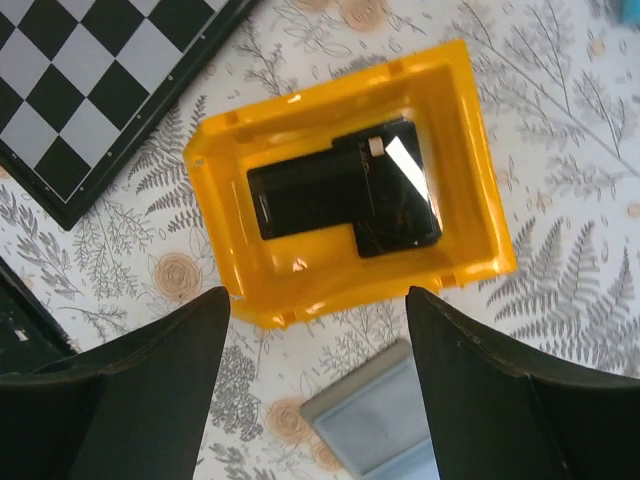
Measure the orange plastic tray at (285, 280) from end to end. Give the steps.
Real span ≈ 17.6 cm
Edges: (210, 234), (489, 154)
Span in pixels = √((489 − 210)² + (234 − 154)²) = 290 px
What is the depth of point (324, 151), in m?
0.28
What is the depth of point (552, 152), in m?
0.26
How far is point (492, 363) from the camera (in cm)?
7.9
